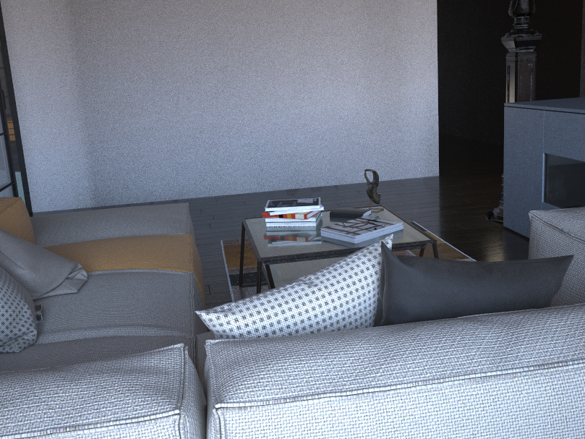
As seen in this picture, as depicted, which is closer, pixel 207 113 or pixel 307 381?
pixel 307 381

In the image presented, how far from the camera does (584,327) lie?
3.87 feet

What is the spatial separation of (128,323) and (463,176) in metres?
4.91

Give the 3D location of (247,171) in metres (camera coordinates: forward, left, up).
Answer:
(6.16, 0.43, 0.47)

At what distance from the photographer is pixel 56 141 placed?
19.1 feet

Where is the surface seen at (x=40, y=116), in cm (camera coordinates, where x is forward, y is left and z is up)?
(575, 227, 93)

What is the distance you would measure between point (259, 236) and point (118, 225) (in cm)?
92

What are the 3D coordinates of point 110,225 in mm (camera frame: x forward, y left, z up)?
(3435, 979, -31)

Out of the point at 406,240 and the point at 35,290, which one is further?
the point at 406,240

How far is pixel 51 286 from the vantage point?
224 centimetres

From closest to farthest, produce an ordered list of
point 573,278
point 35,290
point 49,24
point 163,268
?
point 573,278 → point 35,290 → point 163,268 → point 49,24

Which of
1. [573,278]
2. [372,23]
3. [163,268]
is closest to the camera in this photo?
[573,278]

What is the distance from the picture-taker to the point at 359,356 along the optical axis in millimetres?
1115

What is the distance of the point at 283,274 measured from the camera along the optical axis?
10.0ft

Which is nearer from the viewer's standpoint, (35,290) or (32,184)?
(35,290)

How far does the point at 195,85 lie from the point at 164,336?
4293 mm

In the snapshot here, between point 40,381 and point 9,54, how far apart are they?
5264mm

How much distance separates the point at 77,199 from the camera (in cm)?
597

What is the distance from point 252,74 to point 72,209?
210cm

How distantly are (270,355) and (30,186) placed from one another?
5.35 m

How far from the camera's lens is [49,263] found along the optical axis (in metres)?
2.24

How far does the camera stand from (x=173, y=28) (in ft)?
18.9

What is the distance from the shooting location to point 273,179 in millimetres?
6219
